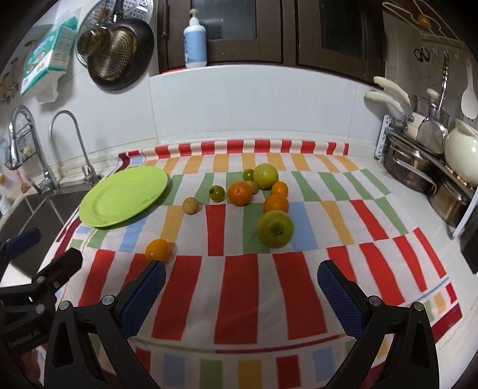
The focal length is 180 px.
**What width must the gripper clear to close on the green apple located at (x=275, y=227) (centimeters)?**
~4.7 cm

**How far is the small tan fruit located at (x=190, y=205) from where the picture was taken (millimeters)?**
~292 mm

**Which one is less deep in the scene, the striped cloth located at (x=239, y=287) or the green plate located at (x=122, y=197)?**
The striped cloth

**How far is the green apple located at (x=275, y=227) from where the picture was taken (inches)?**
~8.9 in

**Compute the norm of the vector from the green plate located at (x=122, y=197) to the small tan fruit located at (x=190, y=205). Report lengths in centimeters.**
~18.1 cm

